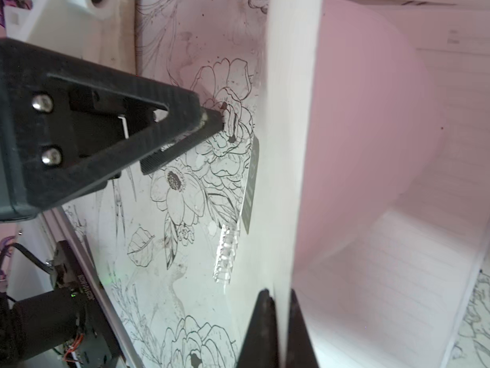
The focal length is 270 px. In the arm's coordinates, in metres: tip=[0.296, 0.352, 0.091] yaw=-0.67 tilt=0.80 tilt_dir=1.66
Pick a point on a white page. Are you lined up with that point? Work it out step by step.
White page: at (383, 297)
Going straight down, the gripper lands at: (356, 254)
Gap right in the picture: about 0.015 m
Gap up in the picture: about -0.021 m
Picture right, in the arm's axes = (cos(yaw), sin(yaw)) = (cos(-0.67), sin(-0.67)) = (0.784, -0.621)
Picture up, in the arm's axes = (-sin(yaw), cos(yaw)) = (0.621, 0.784)
Move = gap right * picture right + gap up * picture up = 0.015 * (0.784, -0.621) + (-0.021) * (0.621, 0.784) = (-0.001, -0.026) m
Target = tip + move = (0.296, 0.352) + (-0.001, -0.026) = (0.295, 0.326) m
Distance to move = sqrt((-0.001)^2 + (-0.026)^2) = 0.026 m
Lined up (within 0.02 m)? 0.026 >= 0.02, so no
